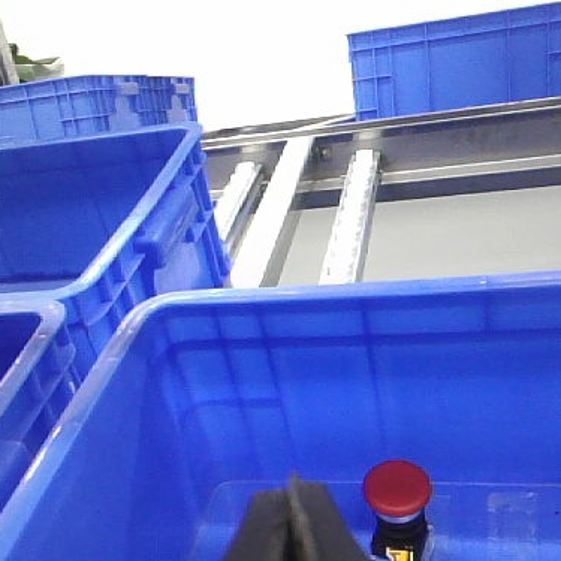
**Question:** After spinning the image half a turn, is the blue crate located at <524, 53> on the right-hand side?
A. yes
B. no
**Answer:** B

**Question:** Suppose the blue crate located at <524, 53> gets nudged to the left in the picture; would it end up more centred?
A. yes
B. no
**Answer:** A

